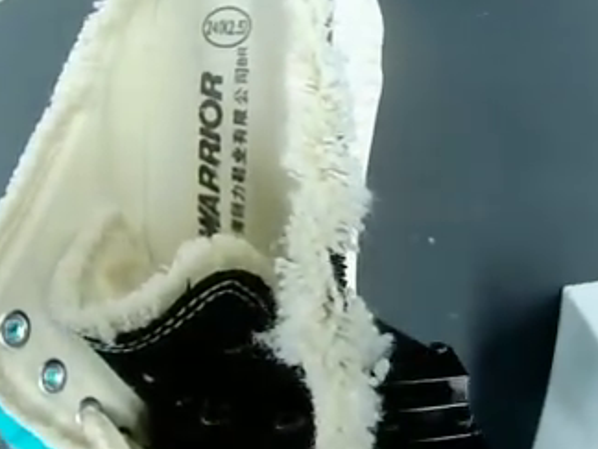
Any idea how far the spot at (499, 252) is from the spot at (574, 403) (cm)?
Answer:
approx 15.4 centimeters
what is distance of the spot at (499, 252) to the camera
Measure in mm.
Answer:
I'd estimate 288 millimeters.
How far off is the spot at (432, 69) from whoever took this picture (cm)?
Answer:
Estimated at 25.8 centimeters.
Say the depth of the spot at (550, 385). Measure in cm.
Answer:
Roughly 30.6 centimeters.
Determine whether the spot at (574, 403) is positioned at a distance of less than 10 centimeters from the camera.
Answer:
No
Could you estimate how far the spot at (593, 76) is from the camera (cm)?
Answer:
Roughly 22.0 centimeters.
